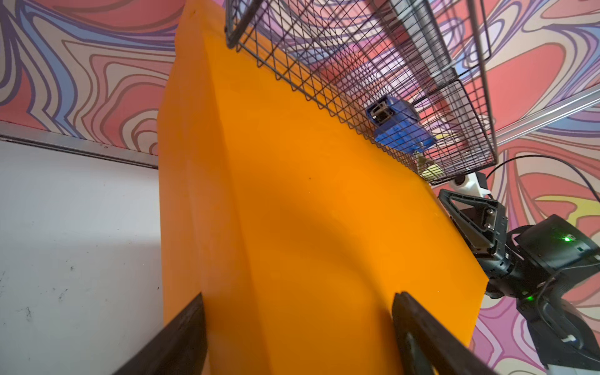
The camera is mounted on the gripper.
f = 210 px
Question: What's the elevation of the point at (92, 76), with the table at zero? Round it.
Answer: about 12 centimetres

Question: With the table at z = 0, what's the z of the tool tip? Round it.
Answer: about 35 centimetres

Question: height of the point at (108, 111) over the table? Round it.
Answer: about 7 centimetres

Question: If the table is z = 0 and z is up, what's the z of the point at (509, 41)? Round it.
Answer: about 54 centimetres

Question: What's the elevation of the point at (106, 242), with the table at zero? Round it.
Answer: about 0 centimetres

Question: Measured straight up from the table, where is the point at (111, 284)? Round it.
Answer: about 0 centimetres

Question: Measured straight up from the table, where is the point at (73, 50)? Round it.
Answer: about 15 centimetres

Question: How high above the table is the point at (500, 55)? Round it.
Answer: about 52 centimetres

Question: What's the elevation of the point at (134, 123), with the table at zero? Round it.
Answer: about 6 centimetres

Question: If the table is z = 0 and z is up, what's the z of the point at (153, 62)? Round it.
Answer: about 18 centimetres

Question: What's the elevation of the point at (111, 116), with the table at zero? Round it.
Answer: about 6 centimetres

